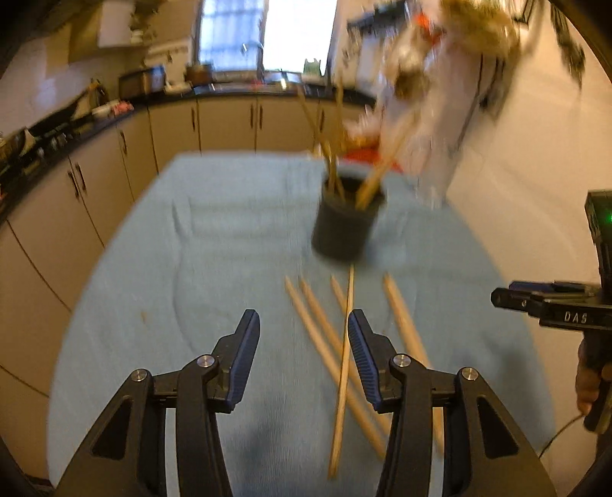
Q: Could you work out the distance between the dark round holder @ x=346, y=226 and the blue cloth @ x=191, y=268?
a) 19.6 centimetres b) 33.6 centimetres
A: a) 19.6 centimetres
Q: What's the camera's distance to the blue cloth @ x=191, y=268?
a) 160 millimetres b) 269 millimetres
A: b) 269 millimetres
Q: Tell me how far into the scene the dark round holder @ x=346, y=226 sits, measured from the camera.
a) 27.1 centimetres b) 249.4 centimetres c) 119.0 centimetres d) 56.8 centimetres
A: a) 27.1 centimetres
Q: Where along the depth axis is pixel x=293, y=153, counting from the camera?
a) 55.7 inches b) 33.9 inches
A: a) 55.7 inches
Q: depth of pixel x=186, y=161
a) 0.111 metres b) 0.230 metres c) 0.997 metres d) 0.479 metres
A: d) 0.479 metres
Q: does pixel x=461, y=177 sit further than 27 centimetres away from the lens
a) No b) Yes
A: b) Yes
